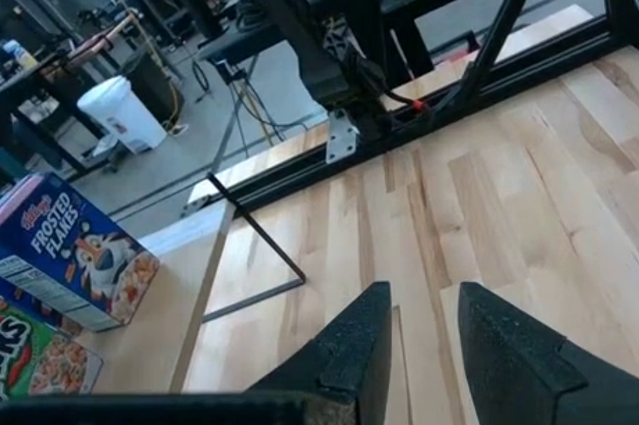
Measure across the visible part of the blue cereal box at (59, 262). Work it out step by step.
Physical span: about 8.3 cm
Edge pixels: (34, 294), (101, 211)
Span in pixels = sqrt((101 - 34)^2 + (294 - 211)^2) = 107 px
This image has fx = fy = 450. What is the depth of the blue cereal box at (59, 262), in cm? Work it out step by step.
Distance from the camera = focal length * physical span / span in pixels = 450 * 8.3 / 107 = 34.9 cm
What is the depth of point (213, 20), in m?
1.069
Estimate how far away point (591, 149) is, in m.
0.488
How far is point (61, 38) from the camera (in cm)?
394.1
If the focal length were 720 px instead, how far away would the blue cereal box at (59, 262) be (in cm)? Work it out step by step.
Distance from the camera = focal length * physical span / span in pixels = 720 * 8.3 / 107 = 55.9 cm
